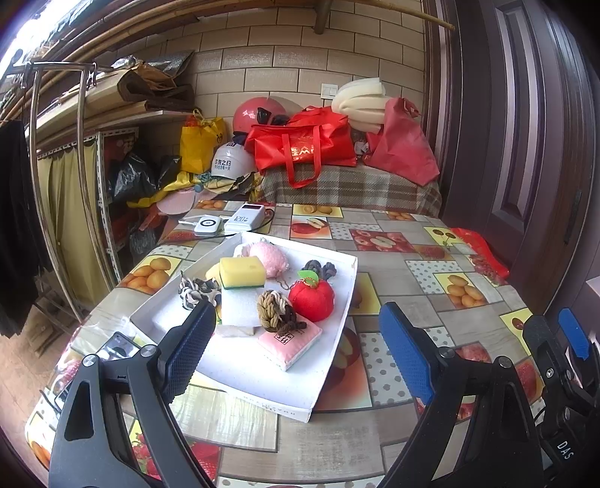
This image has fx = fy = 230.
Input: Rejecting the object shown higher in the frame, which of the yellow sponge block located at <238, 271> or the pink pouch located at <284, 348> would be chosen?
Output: The pink pouch.
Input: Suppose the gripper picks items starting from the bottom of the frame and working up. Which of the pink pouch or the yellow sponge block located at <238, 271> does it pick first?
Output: The pink pouch.
